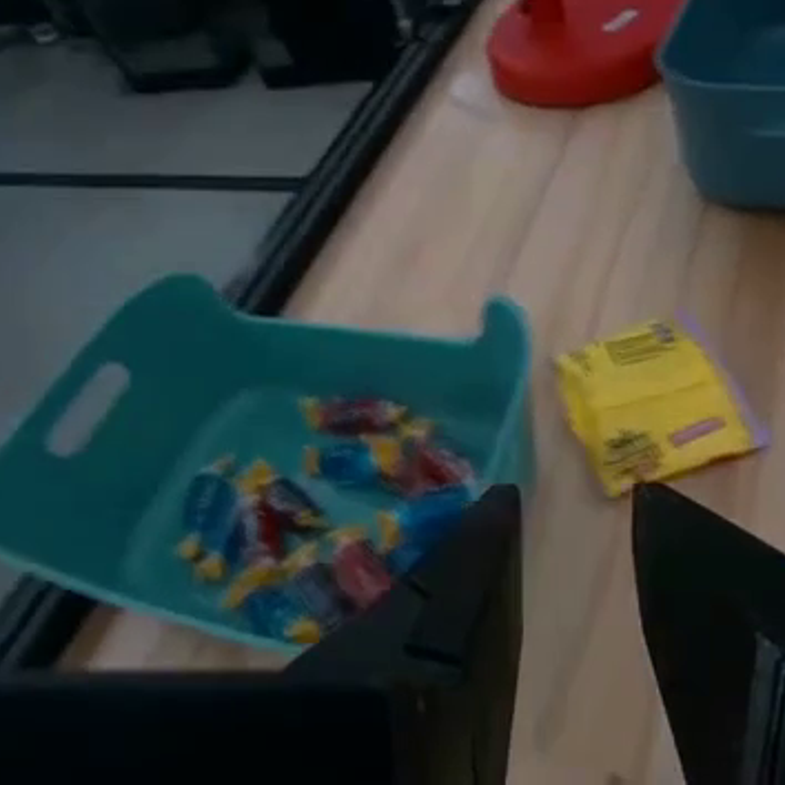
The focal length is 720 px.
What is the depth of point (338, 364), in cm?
33.7
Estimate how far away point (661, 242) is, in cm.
38.2
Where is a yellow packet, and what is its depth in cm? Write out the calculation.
Position in the image: (650, 398)
Edges: (573, 430), (728, 376)
Size in pixels = sqrt((728 - 573)**2 + (430 - 376)**2) = 164 px
True size ~ 7.2 cm
Depth = focal length * true size / size in pixels = 720 * 7.2 / 164 = 31.6 cm
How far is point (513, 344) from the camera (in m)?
0.271
